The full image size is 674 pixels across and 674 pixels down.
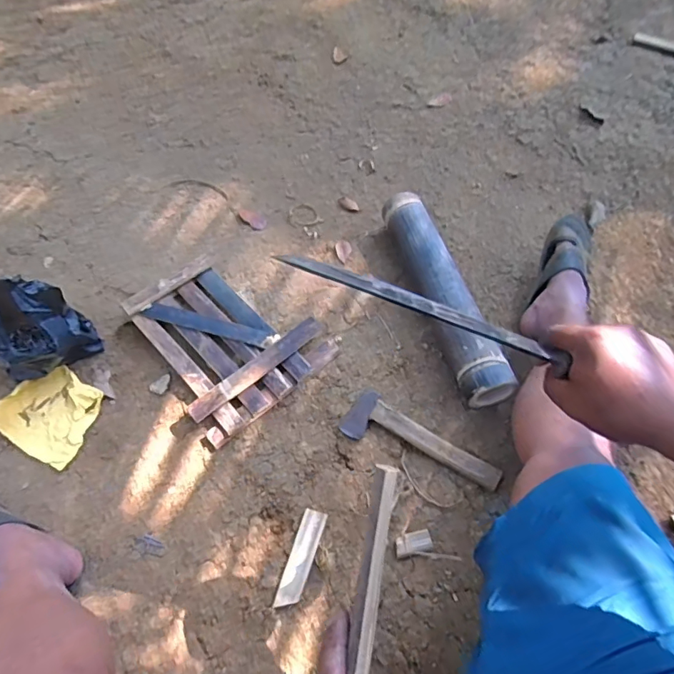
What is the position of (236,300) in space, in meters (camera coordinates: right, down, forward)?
(-0.204, -0.073, 0.967)

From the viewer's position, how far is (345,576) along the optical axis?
73.0 cm

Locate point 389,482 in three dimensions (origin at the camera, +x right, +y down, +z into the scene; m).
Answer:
(0.029, 0.079, 0.260)

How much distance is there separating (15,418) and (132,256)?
0.399 m

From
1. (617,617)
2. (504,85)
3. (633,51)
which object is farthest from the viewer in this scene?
(633,51)

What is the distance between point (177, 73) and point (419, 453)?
1340 mm

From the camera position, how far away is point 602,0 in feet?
5.443

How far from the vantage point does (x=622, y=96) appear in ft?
4.624

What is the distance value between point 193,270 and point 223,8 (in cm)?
123.3

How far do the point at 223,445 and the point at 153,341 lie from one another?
9.91 inches

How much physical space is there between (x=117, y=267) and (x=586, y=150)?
3.963ft

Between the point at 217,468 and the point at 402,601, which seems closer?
the point at 402,601

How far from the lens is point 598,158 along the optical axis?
124.2cm

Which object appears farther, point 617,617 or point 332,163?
point 332,163

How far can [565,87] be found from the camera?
140.6cm

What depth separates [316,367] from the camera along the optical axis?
0.897 meters

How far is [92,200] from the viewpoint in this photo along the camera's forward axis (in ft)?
3.730

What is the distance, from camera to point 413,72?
143.2 cm

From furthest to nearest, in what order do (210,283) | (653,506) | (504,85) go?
(504,85), (210,283), (653,506)

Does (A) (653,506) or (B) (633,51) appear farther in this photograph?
(B) (633,51)

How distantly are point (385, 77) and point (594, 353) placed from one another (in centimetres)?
130.9

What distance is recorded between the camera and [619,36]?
1561 mm

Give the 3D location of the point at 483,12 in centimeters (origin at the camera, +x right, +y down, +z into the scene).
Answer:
(49.1, -109.2, 160.1)
